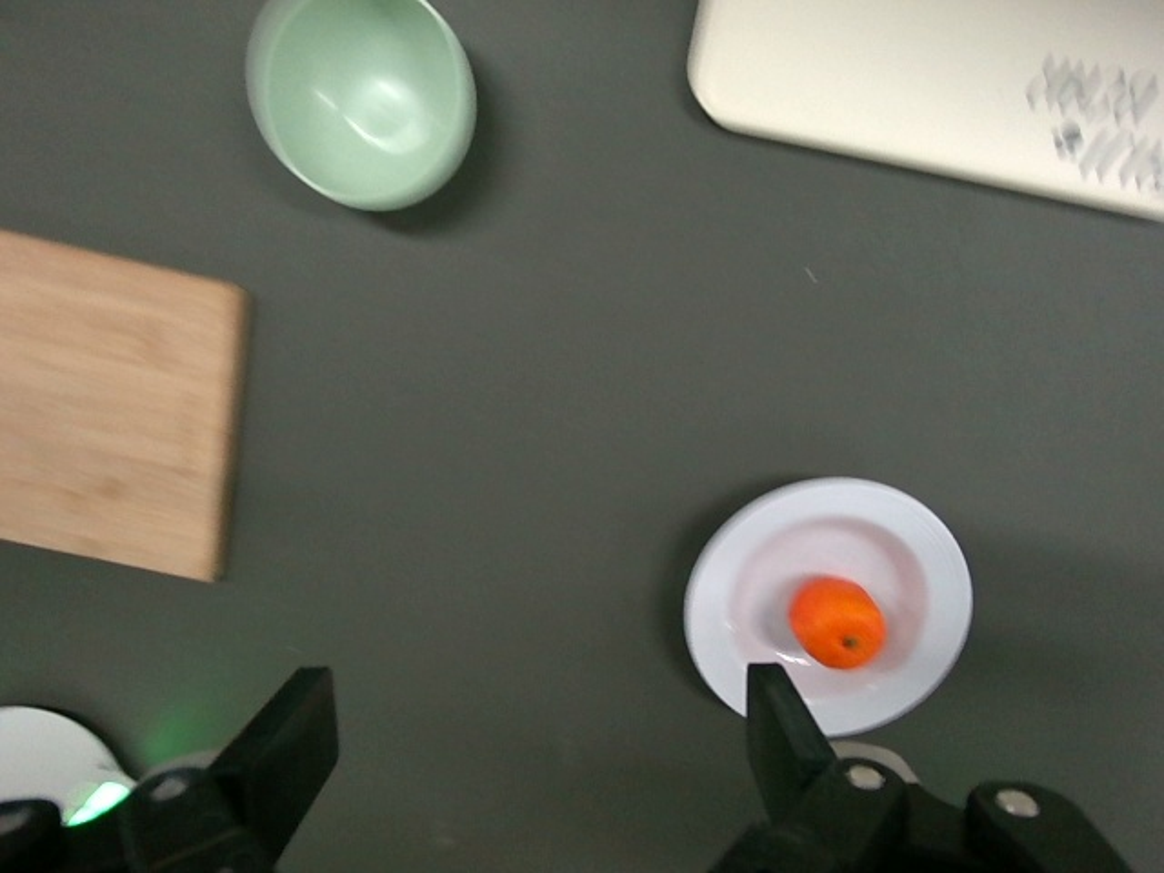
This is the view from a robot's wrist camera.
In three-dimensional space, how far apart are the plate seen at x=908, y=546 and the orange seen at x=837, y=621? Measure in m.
About 0.084 m
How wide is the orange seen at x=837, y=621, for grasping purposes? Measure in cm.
About 7.5 cm
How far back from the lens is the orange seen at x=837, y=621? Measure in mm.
About 525 mm
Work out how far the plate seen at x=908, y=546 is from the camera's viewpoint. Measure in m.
About 0.545 m
